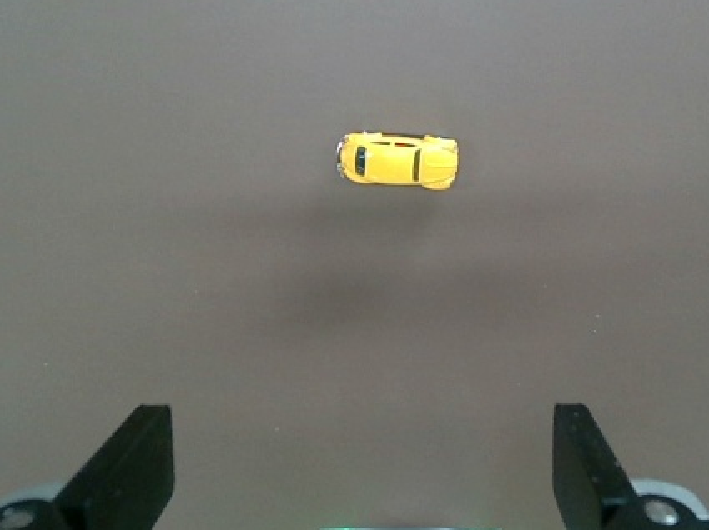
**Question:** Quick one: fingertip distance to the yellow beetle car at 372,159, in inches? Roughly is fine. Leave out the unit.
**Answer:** 16

